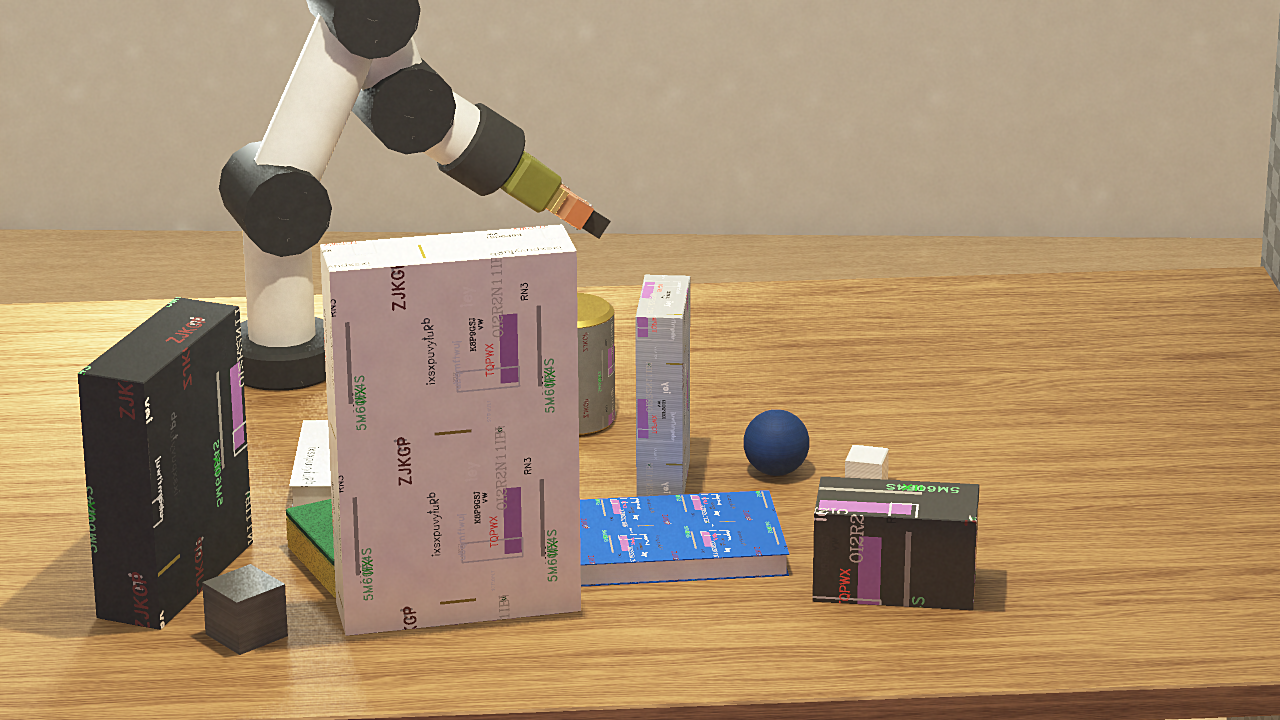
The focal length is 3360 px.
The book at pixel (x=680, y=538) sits 8.9 feet from the camera.
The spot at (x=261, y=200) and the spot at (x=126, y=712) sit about 2.0 feet from each other.
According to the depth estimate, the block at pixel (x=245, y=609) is 8.5 feet from the camera.
